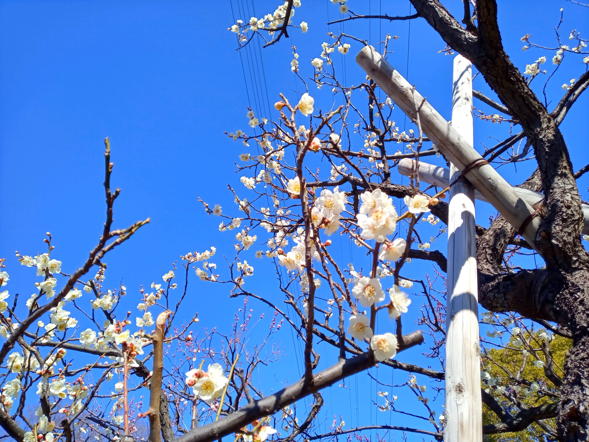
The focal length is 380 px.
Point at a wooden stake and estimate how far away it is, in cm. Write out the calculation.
Pixel: (451, 143)
Opposite edges: (361, 51), (534, 246)
Span in pixels = √((534 − 361)² + (246 − 51)²) = 261 px
Actual span ≈ 100.0 cm
Distance = focal length × actual span ÷ span in pixels = 380 × 100.0 ÷ 261 = 145.6 cm
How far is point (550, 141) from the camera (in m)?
1.512
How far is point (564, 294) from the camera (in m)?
1.332
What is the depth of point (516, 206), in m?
1.450
